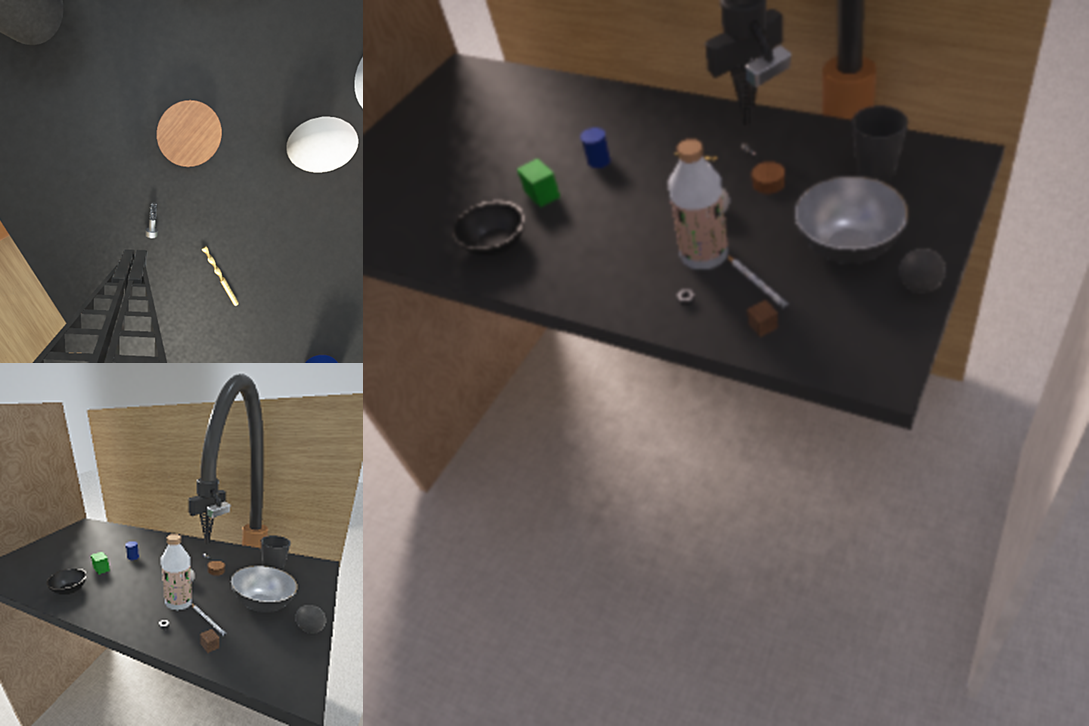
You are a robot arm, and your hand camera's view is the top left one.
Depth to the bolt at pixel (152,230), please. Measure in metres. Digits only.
0.165
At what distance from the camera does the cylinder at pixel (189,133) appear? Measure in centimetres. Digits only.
14.2
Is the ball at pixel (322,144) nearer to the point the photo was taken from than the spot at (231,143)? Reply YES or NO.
YES
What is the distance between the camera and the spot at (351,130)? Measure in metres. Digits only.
0.136
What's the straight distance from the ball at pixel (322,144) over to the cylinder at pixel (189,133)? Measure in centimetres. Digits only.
8.7
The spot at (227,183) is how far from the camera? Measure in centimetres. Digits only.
17.2
